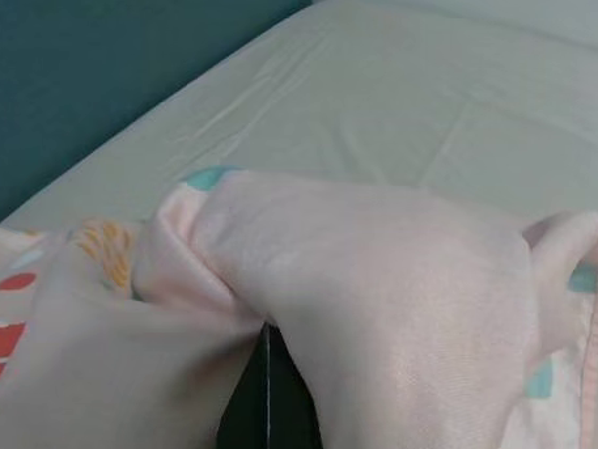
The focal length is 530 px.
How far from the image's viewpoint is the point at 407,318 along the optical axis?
78 millimetres

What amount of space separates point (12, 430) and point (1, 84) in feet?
1.765

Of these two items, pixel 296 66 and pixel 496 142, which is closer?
pixel 496 142

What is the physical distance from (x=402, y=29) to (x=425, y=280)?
885mm

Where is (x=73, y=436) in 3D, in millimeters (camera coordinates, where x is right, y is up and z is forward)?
(-41, -38, 91)

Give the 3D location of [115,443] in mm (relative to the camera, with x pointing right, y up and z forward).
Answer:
(-32, -38, 88)

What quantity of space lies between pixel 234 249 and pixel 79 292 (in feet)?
0.170

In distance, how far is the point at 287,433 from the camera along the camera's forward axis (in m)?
0.069

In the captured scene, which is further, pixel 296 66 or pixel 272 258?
pixel 296 66

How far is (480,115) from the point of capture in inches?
27.49

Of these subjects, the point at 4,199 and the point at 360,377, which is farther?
the point at 4,199

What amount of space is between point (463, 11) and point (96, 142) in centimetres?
61.9

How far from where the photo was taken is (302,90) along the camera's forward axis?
30.13 inches

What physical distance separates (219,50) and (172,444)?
0.802 metres

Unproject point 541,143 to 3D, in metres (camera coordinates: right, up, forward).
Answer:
(0.290, 0.098, 0.653)

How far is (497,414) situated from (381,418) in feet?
0.055

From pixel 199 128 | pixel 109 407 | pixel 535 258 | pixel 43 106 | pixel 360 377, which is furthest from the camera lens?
pixel 199 128

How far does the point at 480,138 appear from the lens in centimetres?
66.2

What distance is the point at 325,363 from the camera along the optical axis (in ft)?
0.247

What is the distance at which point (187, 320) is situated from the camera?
111mm

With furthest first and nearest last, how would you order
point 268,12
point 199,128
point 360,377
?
point 268,12
point 199,128
point 360,377

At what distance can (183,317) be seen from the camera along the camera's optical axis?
0.370ft

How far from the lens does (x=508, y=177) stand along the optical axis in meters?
0.606
